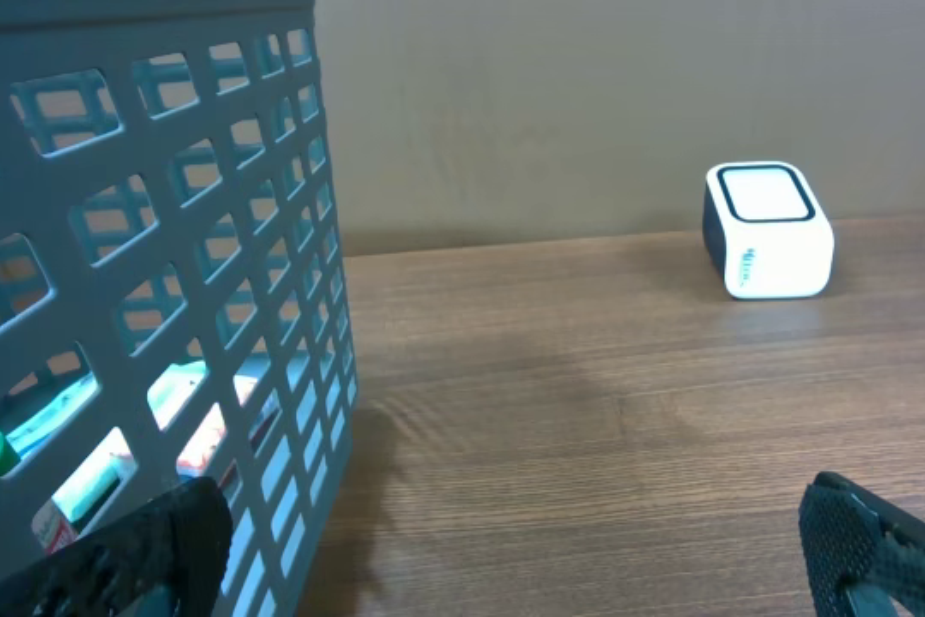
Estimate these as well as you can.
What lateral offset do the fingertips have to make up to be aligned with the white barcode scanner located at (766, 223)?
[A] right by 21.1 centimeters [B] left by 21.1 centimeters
[A]
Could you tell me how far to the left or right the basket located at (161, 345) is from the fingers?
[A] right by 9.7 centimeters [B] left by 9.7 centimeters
[B]
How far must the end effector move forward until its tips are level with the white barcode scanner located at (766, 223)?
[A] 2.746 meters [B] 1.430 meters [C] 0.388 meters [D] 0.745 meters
[C]
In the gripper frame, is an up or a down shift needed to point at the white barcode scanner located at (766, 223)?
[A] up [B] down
[B]
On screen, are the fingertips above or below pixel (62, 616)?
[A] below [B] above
[B]
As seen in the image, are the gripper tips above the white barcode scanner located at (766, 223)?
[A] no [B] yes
[A]
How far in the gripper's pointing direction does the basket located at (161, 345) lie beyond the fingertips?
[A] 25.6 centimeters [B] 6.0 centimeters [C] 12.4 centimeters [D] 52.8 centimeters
[B]
